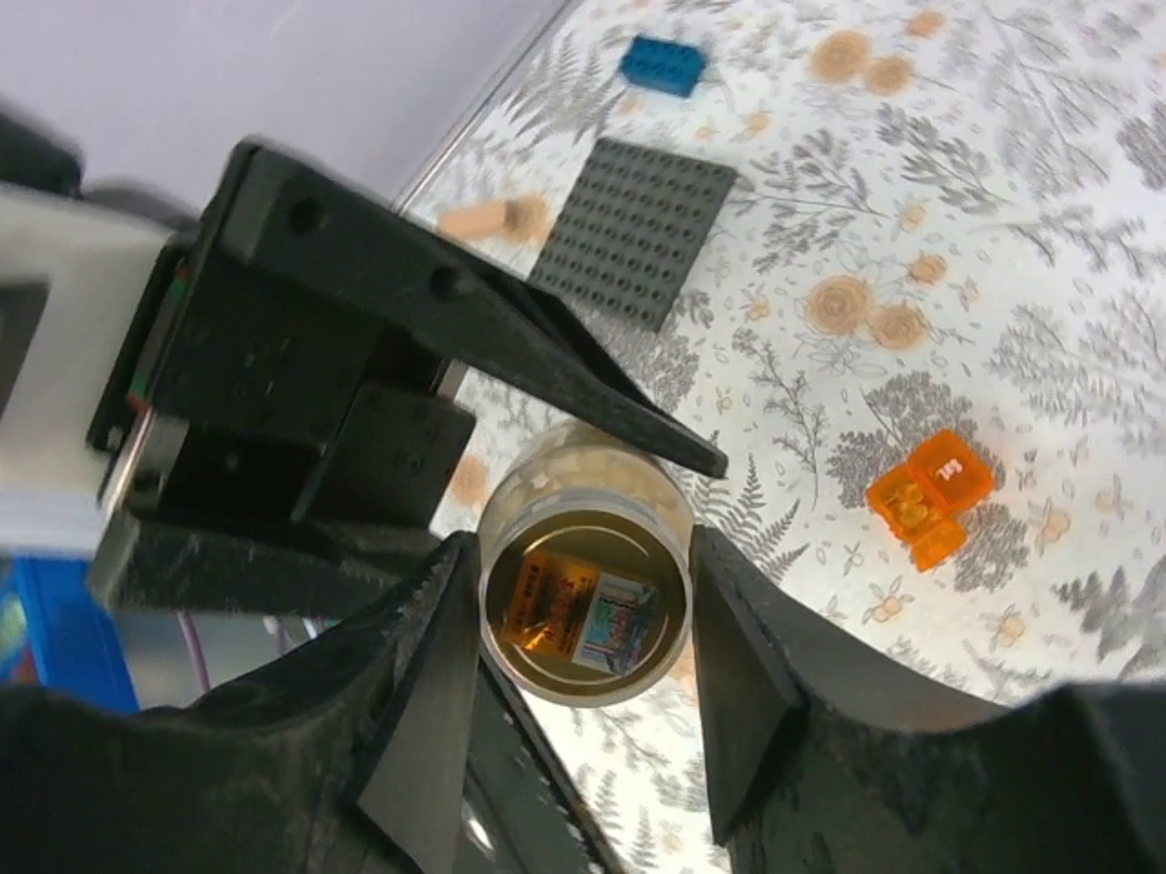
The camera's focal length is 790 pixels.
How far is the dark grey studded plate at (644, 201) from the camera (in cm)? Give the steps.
True span ≈ 12.5 cm
Opposite edges: (594, 304), (669, 153)
Apparent span = √((669 − 594)² + (304 − 153)²) = 169 px
Distance from the camera = focal length × true span / apparent span = 790 × 12.5 / 169 = 58.4 cm
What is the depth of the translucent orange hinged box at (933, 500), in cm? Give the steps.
True span ≈ 6.0 cm
Opposite edges: (894, 533), (983, 461)
Apparent span = √((983 − 894)² + (533 − 461)²) = 114 px
Distance from the camera = focal length × true span / apparent span = 790 × 6.0 / 114 = 41.6 cm
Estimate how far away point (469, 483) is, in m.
0.618
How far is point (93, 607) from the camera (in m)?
0.803
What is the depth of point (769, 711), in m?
0.071
